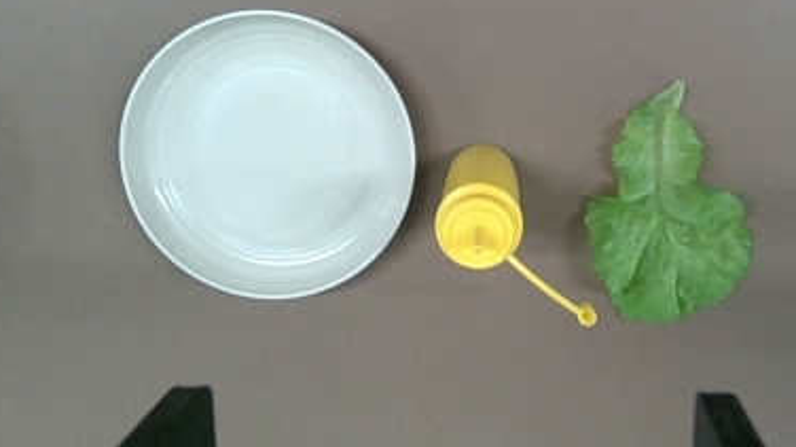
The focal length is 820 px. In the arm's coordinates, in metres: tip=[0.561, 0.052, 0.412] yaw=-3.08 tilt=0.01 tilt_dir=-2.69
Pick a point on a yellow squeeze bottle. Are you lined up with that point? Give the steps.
Yellow squeeze bottle: pixel (479, 221)
Spot straight below the gripper: (486, 133)
Error right in the image ≈ -0.003 m
Error up in the image ≈ -0.027 m
Image right, in the arm's axes = (cos(yaw), sin(yaw)) = (cos(-3.08), sin(-3.08)) = (-0.998, -0.062)
Image up, in the arm's axes = (-sin(yaw), cos(yaw)) = (0.062, -0.998)
Move = error right × image right + error up × image up = -0.003 × (-0.998, -0.062) + (-0.027) × (0.062, -0.998) = (0.001, 0.027) m
Goal = tip + move = (0.561, 0.052) + (0.001, 0.027) = (0.562, 0.079) m
Length of the move = √(0.001² + 0.027²) = 0.027 m
Lined up (within 0.02 m)? 0.027 ≥ 0.02, so no
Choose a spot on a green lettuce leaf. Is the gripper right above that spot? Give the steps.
Green lettuce leaf: pixel (672, 242)
Spot straight below the gripper: (486, 133)
Error right in the image ≈ 0.129 m
Error up in the image ≈ -0.079 m
Image right, in the arm's axes = (cos(yaw), sin(yaw)) = (cos(-3.08), sin(-3.08)) = (-0.998, -0.062)
Image up, in the arm's axes = (-sin(yaw), cos(yaw)) = (0.062, -0.998)
Move = error right × image right + error up × image up = 0.129 × (-0.998, -0.062) + (-0.079) × (0.062, -0.998) = (-0.134, 0.071) m
Goal = tip + move = (0.561, 0.052) + (-0.134, 0.071) = (0.427, 0.123) m
Length of the move = √((-0.134)² + 0.071²) = 0.152 m
Lined up (within 0.02 m)? 0.152 ≥ 0.02, so no
